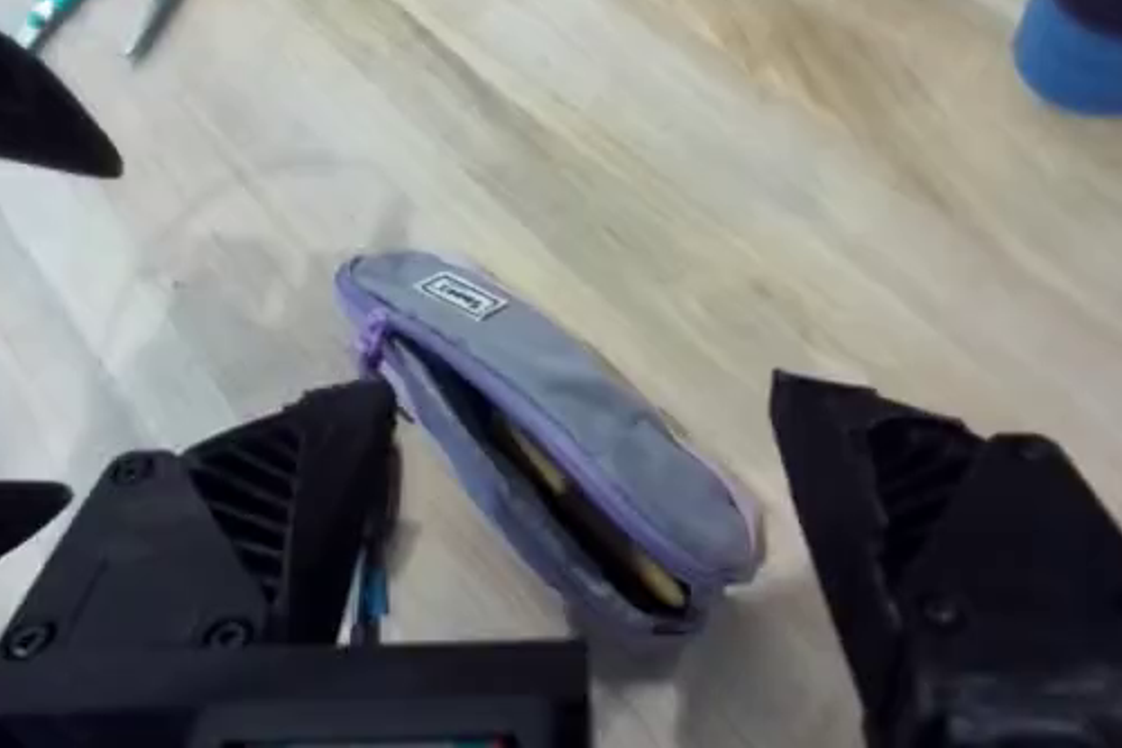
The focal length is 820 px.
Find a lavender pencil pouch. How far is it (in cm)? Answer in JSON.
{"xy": [618, 513], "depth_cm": 27.9}
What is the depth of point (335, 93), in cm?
49.2
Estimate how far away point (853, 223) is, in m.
0.385
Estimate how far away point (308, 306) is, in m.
0.457
